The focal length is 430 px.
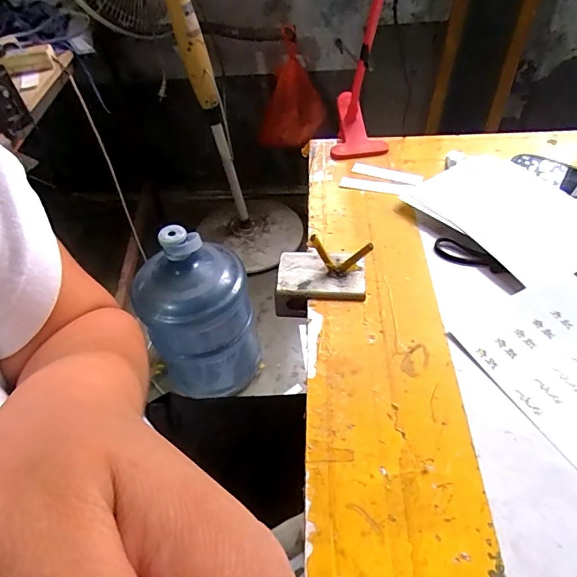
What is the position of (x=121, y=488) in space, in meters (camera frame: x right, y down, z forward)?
(-0.031, 0.037, 0.080)

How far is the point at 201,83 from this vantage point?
3.812 feet

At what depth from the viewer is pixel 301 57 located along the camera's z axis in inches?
56.33

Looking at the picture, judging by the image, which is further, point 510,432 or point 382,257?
point 382,257

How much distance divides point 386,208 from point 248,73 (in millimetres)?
1168

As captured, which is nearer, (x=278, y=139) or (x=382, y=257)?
(x=382, y=257)

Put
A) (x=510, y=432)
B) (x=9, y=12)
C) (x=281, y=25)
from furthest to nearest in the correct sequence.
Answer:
1. (x=281, y=25)
2. (x=9, y=12)
3. (x=510, y=432)

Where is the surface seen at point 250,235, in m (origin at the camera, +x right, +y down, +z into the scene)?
(-0.131, -0.183, 1.481)

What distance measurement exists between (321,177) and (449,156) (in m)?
0.161

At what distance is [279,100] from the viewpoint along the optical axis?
142.3 centimetres

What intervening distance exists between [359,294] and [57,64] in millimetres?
881

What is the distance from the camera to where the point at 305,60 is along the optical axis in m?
1.422

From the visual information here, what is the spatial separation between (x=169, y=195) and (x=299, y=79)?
64.2 centimetres

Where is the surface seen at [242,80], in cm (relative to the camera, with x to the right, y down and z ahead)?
(-15.4, -70.2, 144.6)

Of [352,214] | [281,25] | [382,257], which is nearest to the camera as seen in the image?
[382,257]

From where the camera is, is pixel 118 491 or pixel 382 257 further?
pixel 382 257

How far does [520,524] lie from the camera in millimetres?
257

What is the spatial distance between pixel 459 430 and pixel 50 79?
102.2 centimetres

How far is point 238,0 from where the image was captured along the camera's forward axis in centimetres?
128.2

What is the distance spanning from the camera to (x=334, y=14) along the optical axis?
1319mm

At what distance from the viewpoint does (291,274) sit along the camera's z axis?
39.9cm

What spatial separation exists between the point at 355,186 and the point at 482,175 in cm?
14.1

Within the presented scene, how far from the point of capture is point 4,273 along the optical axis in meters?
0.227
